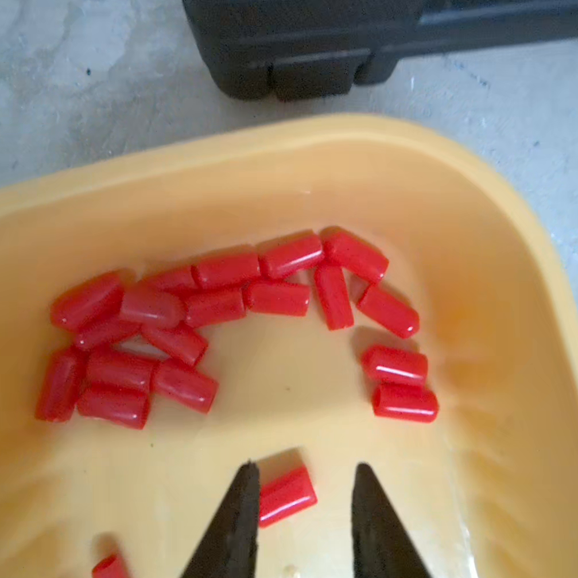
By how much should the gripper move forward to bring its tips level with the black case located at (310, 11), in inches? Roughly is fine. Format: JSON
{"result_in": 3}

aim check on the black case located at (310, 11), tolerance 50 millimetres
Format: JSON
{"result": false}

